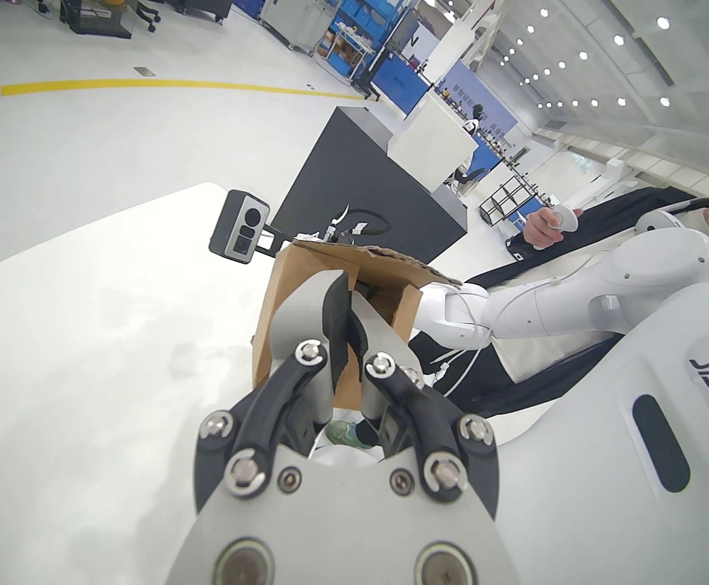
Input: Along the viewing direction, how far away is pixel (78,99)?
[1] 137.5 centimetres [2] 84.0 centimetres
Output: 1
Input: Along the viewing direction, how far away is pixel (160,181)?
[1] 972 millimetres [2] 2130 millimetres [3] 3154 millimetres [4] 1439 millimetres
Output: 4
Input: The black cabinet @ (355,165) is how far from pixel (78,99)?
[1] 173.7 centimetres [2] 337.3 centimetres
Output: 1
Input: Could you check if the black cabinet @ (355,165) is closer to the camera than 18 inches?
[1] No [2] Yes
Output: 1
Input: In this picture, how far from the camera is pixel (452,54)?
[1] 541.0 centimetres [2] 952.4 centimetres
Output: 1
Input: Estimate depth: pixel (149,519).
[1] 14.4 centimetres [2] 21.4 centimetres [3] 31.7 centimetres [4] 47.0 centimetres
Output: 3
